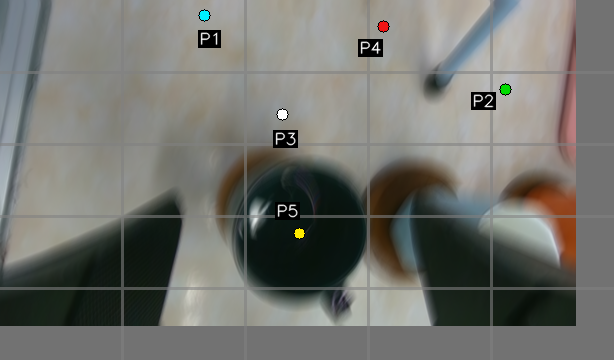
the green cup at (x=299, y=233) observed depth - 33.1 cm
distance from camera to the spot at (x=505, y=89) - 39.4 cm
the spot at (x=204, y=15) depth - 31.2 cm
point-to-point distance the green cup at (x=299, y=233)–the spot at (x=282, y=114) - 10.0 cm
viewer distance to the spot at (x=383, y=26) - 35.3 cm
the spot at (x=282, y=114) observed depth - 33.5 cm
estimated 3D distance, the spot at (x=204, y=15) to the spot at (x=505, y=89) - 30.1 cm
